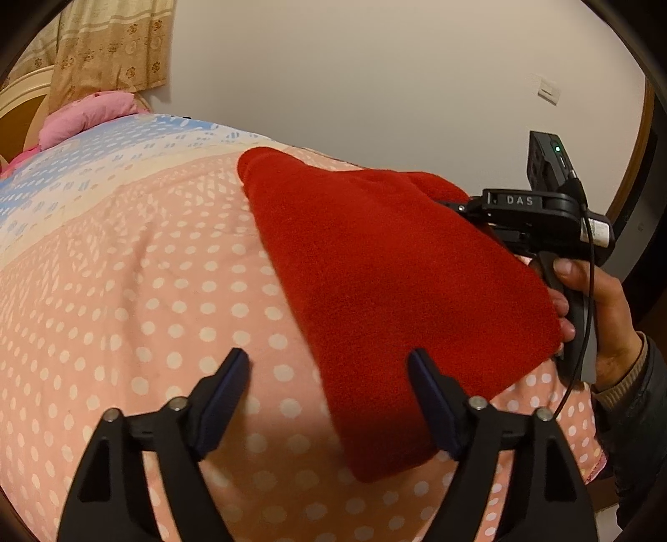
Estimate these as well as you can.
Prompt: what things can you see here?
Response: there's a bed with a patterned cover, a pillow, a folded piece of fabric, curtains, a light switch and a hand holding a black gripper device.

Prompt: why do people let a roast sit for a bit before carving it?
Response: resting lets the juices settle back into the meat so it stays moist when you cut it.

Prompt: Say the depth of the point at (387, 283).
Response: Depth: 13.4 centimetres.

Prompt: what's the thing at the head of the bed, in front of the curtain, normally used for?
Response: resting your head on while sleeping

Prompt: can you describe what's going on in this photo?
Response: it's a bedroom scene where a soft red fabric item is being held above a bed by a black device in someone's hand. the bed has a dotted cover and there's a plain pale wall behind it. dark gripper fingers poke in from the bottom of the view.

